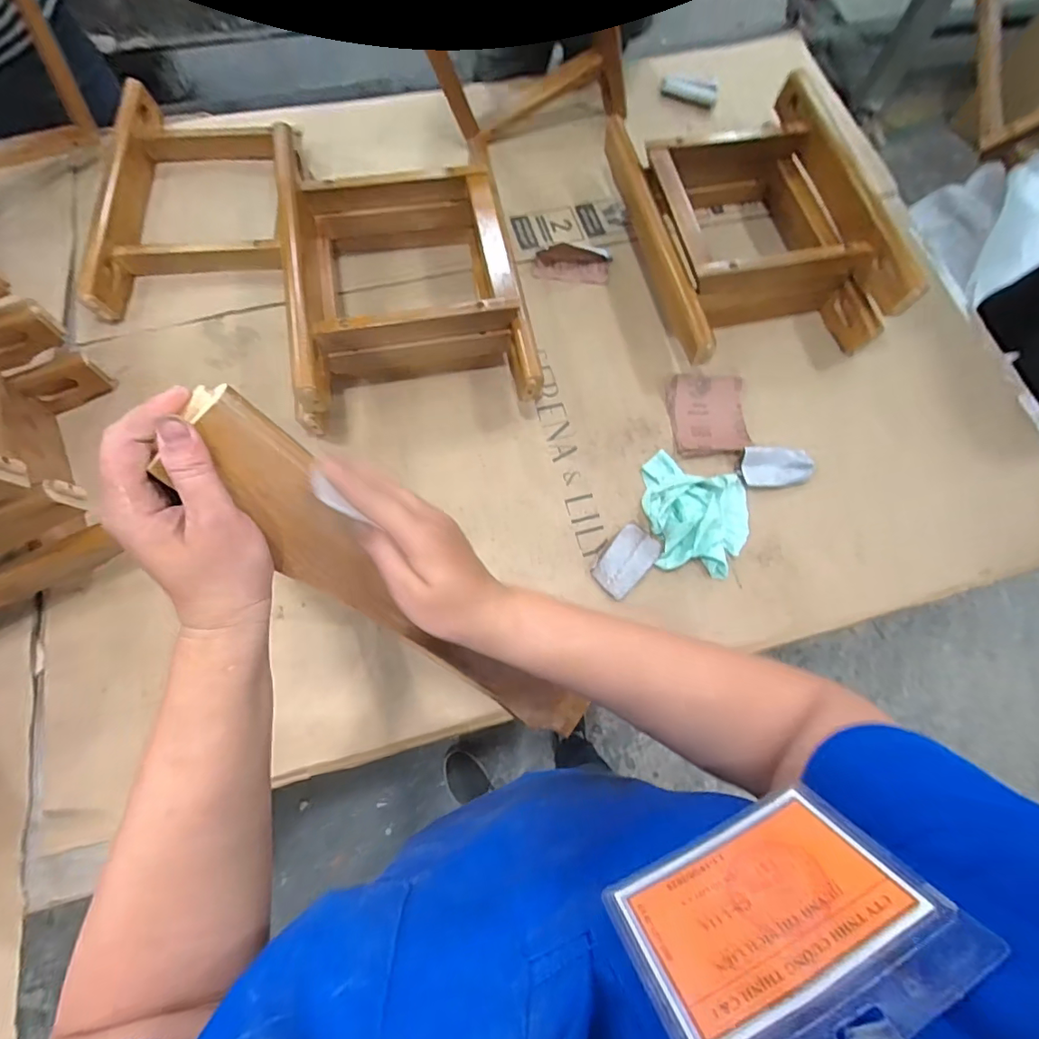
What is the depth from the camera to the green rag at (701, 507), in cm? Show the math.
Edges: (664, 450), (664, 571)
Real size across the line of sight ≈ 18.2 cm
Size in pixels = 571 − 450 = 121 px
Focal length ≈ 510 px
Depth = focal length × real size ÷ size in pixels = 510 × 18.2 ÷ 121 = 76.7 cm
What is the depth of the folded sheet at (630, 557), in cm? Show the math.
Edges: (650, 534), (601, 588)
Real size across the line of sight ≈ 10.9 cm
Size in pixels = √((650 − 601)² + (588 − 534)²) = 73 px
Depth = focal length × real size ÷ size in pixels = 510 × 10.9 ÷ 73 = 76.2 cm
